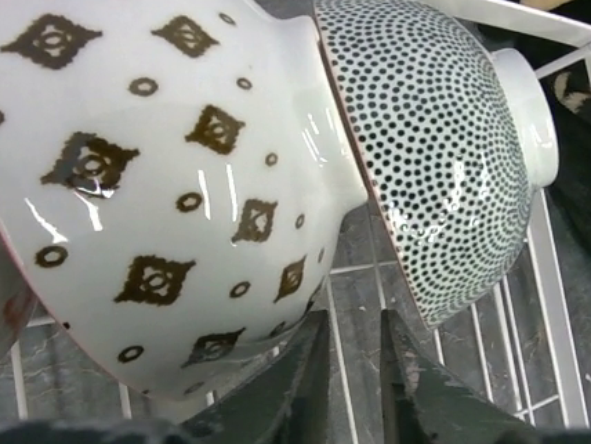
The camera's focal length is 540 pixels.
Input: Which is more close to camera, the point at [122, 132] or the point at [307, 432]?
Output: It's the point at [307, 432].
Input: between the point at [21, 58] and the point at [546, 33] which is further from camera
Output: the point at [546, 33]
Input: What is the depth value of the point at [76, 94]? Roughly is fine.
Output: It's about 0.09 metres away.
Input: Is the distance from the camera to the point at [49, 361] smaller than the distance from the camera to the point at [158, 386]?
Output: no
